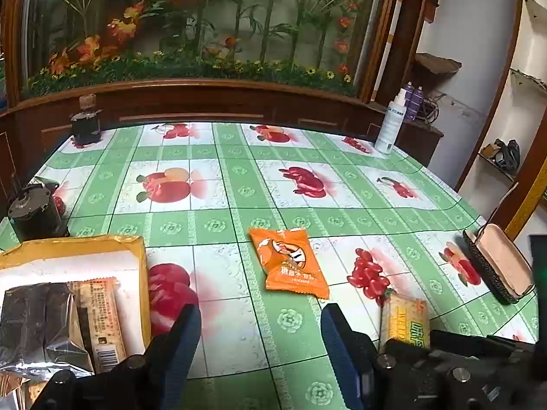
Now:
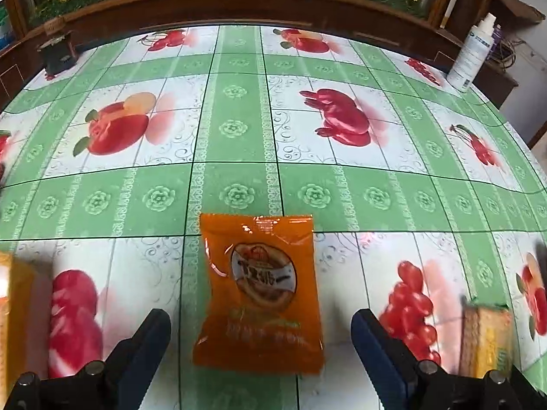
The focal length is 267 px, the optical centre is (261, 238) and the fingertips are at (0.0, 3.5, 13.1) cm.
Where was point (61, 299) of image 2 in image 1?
[157, 280]
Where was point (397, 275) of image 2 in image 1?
[356, 254]
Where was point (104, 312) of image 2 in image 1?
[195, 283]
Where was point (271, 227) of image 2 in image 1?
[286, 235]
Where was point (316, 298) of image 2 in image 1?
[317, 263]
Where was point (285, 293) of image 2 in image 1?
[300, 262]
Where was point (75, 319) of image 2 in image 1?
[173, 289]
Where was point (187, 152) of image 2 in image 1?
[223, 203]
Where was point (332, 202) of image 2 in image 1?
[311, 224]
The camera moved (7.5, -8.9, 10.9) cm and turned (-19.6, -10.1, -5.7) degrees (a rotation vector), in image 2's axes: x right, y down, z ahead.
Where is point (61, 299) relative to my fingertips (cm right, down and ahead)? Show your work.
Same point in image 1: (157, 280)
Lens distortion: too large to triangulate
Depth by eye ≈ 13.1 cm
Right of the camera ≈ -12.7 cm
Down from the camera ≈ 3.9 cm
Offset = (right, down, depth) - fingertips = (-12.7, 3.9, 13.1) - (0.0, 3.5, 13.1) = (-12.7, 0.4, 0.0) cm
Would the fingertips close on that exact spot? no
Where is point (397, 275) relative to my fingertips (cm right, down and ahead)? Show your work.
Same point in image 1: (356, 254)
Lens distortion: large, but it has little effect on this depth
With the camera's turn undone = (356, 254) rotated by (19.6, 10.1, 5.7) degrees = (421, 171)
Shift in y = 171 - 275 = -104 px
Pixels from centre = 171 - 238 = -67 px
Depth = (focal length · move down - pixels from centre · move ahead) / shift = (267 · (-8.9) - (-67) · 10.9) / (-104) = (-2376.3 - (-730.3)) / (-104) = -1646 / (-104) = 15.8 cm
Right of the camera ≈ 8.9 cm
Down from the camera ≈ 2.4 cm
Offset = (right, down, depth) - fingertips = (8.9, 2.4, 15.8) - (0.0, 3.5, 13.1) = (8.9, -1.1, 2.7) cm
Would the fingertips close on that exact spot? no
